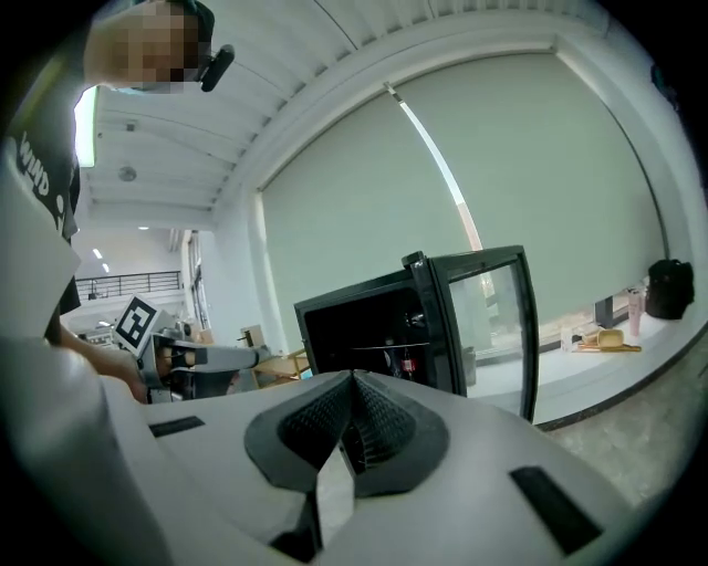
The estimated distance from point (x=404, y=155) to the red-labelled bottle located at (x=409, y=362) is 121.3 cm.
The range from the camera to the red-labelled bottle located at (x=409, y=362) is 54.1 cm.
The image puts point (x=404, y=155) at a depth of 92.8 cm.
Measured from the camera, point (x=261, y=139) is 127.5 cm away.
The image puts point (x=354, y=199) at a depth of 112.6 cm.
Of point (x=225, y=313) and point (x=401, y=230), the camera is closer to point (x=401, y=230).
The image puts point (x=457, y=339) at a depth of 20.4 cm.
